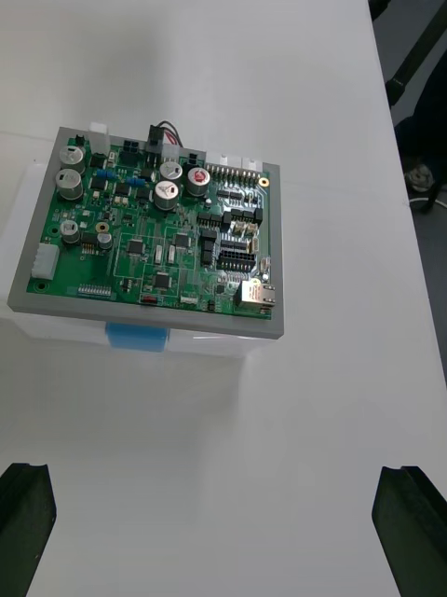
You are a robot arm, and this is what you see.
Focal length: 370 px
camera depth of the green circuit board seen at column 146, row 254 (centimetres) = 27
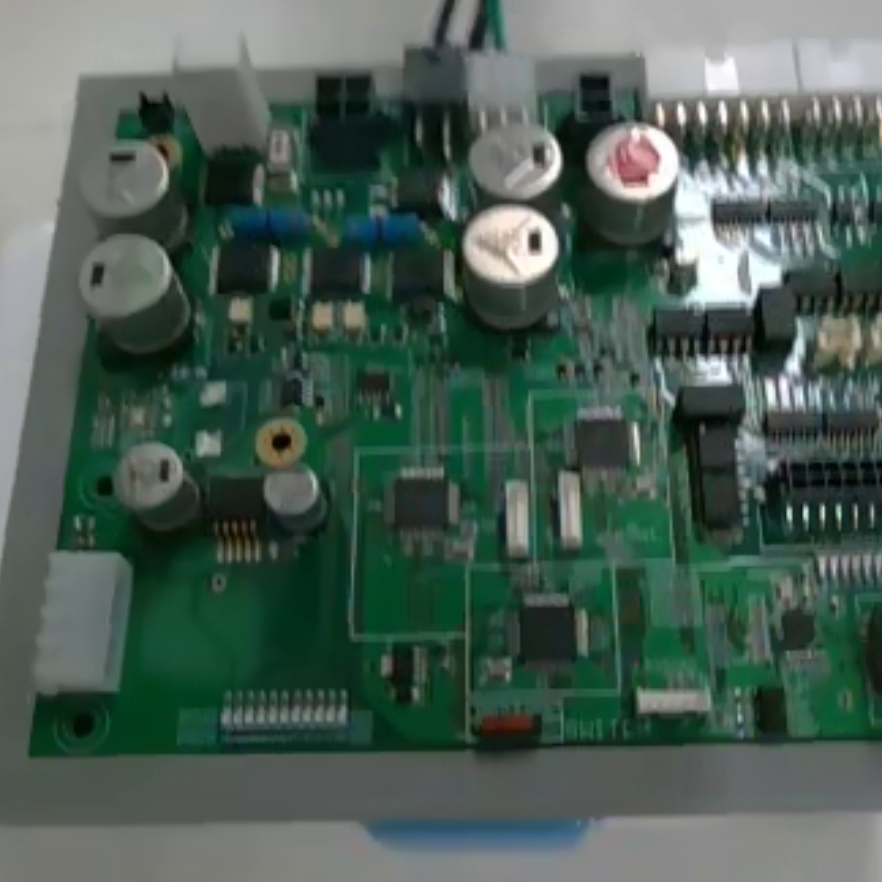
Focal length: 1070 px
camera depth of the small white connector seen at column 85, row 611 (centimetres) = 18
